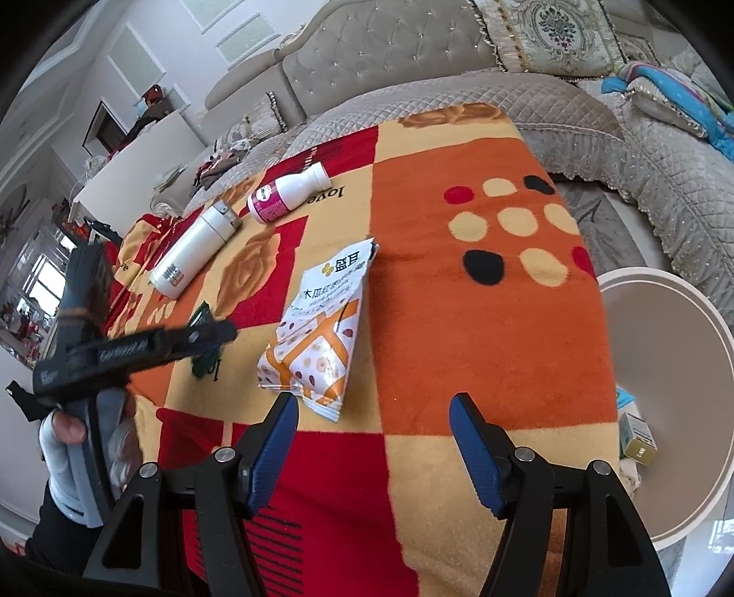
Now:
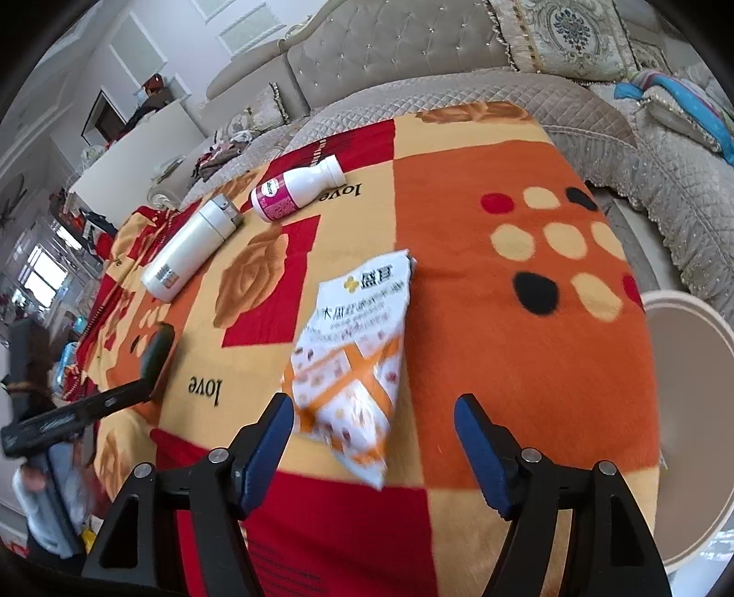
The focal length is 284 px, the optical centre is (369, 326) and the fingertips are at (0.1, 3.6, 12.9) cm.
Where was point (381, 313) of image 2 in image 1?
[345, 286]
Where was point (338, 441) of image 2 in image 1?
[307, 387]
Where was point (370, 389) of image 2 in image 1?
[331, 342]
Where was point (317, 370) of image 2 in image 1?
[294, 334]
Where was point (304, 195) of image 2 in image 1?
[294, 199]
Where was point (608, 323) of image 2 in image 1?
[553, 289]
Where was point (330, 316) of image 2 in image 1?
[310, 296]
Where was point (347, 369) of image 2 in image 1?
[315, 328]
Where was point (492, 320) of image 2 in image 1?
[444, 291]
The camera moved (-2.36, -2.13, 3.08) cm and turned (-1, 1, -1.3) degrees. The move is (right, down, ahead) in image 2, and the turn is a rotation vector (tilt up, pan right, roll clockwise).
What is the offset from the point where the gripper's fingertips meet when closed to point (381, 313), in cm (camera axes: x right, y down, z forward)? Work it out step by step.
In image 1: (345, 286)
Lens distortion: small
With the camera's turn undone = (345, 286) rotated by (1, -1, 1.3) degrees = (341, 280)
Parallax in x = 341 - 381 = -40 px
Pixels from centre = 341 - 369 = -28 px
Depth = (focal length * move right - pixels from centre * move ahead) / parallax = (284 * (-2.36) - (-28) * 3.08) / (-40) = (-670.24 - (-86.24)) / (-40) = -584 / (-40) = 14.6 cm
Right of the camera = (x - centre x) * depth / focal length = (381 - 369) * 14.6 / 284 = 0.6 cm
Down from the camera = (y - centre y) * depth / focal length = (313 - 326) * 14.6 / 284 = -0.7 cm
From the fingertips = (right, down, depth) - fingertips = (0.6, -0.7, 14.6) - (0.1, 3.6, 12.9) = (0.5, -4.3, 1.7) cm
Between the fingers? no
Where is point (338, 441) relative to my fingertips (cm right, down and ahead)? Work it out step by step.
In image 1: (307, 387)
Lens distortion: too large to triangulate
Estimated depth: about 11.9 cm
Right of the camera: about -1.4 cm
Down from the camera: about 5.1 cm
From the fingertips = (right, down, depth) - fingertips = (-1.4, 5.1, 11.9) - (0.1, 3.6, 12.9) = (-1.5, 1.5, -1.0) cm
Between the fingers? maybe
